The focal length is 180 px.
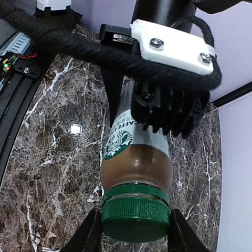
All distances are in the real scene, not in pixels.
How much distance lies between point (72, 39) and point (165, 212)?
8.9cm

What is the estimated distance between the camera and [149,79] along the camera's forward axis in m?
0.060

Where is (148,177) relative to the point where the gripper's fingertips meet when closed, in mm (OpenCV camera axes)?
(8, -24, 4)

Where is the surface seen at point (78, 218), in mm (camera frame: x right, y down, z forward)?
(-102, 198, 343)

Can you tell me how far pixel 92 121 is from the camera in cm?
43.6

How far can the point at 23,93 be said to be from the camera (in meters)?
0.365

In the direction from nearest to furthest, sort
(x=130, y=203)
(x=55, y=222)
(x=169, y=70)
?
(x=169, y=70) < (x=130, y=203) < (x=55, y=222)

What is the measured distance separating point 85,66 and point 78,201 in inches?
13.63

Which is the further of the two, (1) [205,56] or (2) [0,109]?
(2) [0,109]

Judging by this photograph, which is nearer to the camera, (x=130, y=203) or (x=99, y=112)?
(x=130, y=203)

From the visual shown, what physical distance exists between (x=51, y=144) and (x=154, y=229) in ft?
1.098

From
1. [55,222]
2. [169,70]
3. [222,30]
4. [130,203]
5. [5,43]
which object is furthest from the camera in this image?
[222,30]

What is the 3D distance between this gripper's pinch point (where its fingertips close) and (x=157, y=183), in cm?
2.4

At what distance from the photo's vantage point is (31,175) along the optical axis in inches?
12.77

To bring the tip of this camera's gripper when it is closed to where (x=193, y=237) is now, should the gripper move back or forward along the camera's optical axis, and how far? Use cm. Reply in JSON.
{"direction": "back", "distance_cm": 3.0}

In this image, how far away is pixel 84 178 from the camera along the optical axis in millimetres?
381

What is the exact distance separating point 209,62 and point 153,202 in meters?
0.074

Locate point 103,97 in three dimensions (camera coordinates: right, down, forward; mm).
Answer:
(-61, -75, 473)

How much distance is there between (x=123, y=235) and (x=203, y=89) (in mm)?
86

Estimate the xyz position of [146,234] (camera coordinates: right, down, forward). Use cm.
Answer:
(1.1, 6.0, 8.7)

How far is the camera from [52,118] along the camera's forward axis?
1.265 ft

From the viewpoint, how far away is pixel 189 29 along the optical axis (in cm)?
13.2

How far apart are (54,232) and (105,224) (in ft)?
1.015

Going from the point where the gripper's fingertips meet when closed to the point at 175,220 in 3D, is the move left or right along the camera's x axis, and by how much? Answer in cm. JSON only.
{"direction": "right", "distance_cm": 1.9}

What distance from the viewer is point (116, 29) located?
12.8 centimetres

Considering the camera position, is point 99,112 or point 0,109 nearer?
point 0,109

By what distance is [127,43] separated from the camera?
0.438 feet
